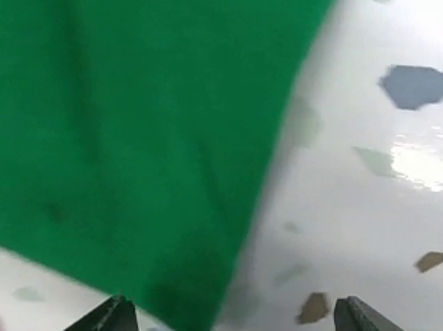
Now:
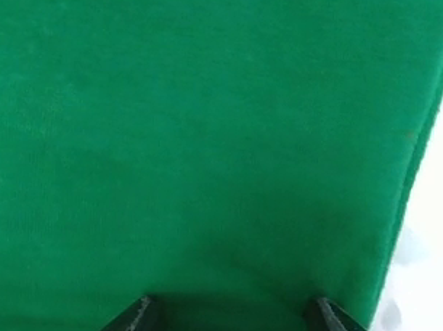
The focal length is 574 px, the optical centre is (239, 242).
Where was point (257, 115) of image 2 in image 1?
out of view
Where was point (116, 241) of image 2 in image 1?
out of view
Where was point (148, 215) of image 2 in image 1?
out of view
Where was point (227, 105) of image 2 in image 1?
out of view
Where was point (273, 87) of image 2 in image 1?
out of view
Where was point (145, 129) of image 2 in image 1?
out of view
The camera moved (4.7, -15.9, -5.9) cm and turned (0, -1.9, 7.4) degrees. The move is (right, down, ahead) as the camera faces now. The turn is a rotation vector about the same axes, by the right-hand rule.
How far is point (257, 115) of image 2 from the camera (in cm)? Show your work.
In image 1: out of view, so can't triangulate
Estimated depth ≈ 12.7 cm
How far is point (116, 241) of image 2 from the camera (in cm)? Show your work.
In image 1: out of view, so can't triangulate
Estimated depth ≈ 14.0 cm
